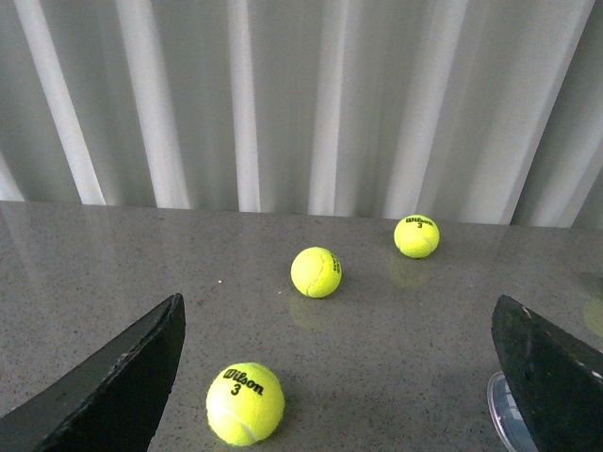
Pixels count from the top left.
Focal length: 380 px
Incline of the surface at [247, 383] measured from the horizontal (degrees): 10
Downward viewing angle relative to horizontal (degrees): 30
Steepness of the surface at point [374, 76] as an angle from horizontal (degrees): 86
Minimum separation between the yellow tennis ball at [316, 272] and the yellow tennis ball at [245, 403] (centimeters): 15.9
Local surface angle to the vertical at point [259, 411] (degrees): 34
